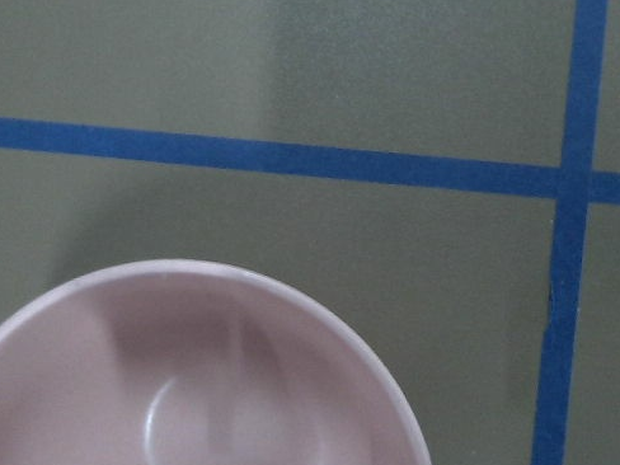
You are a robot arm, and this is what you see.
Question: Report the depth value at pixel (285, 253). (Unit: m) Number only.
Answer: 0.192

Question: what's the real distance pixel (269, 271) to pixel (6, 426)
(Unit: m) Number only.
Answer: 0.085

Question: Depth of pixel (455, 405) from the viewer? (Unit: m) Number only.
Answer: 0.190

Question: Is pixel (269, 271) set back farther from the camera than pixel (333, 325)? True or false?
Answer: true

Question: How far is pixel (303, 249) from where the picture was taken? (Unit: m) Number only.
Answer: 0.192

Question: What's the depth of pixel (606, 167) in this frame? (Unit: m) Number only.
Answer: 0.187

Question: What is the depth value of pixel (6, 426)? (Unit: m) Number only.
Answer: 0.154

